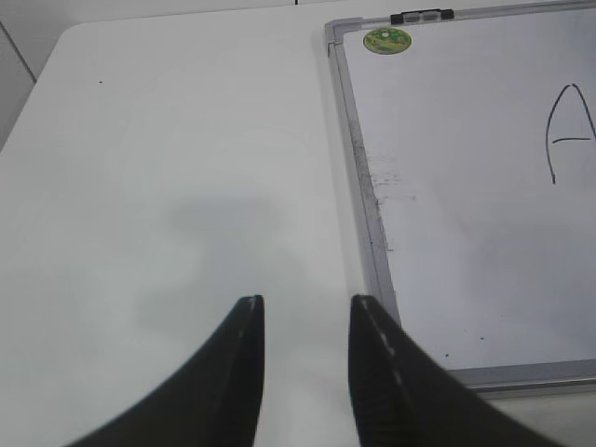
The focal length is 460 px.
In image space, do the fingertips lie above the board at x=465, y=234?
No.
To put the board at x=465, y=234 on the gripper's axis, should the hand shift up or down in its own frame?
Shift down.
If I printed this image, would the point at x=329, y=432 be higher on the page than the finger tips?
No.
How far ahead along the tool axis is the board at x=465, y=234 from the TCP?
The board at x=465, y=234 is 23.4cm ahead.
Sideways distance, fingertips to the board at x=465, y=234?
12.8cm right or so.
